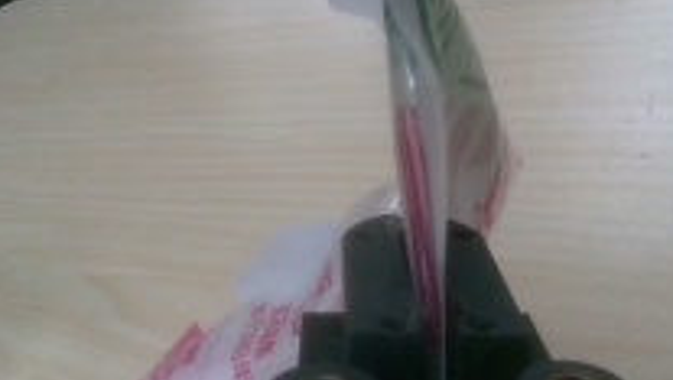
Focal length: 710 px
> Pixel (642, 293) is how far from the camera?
Roughly 21.0 cm
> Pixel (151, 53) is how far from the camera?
Roughly 48.9 cm
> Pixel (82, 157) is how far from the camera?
Roughly 40.2 cm
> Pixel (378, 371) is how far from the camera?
Roughly 7.8 cm
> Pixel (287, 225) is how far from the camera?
Roughly 29.3 cm
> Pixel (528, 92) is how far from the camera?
Roughly 31.0 cm
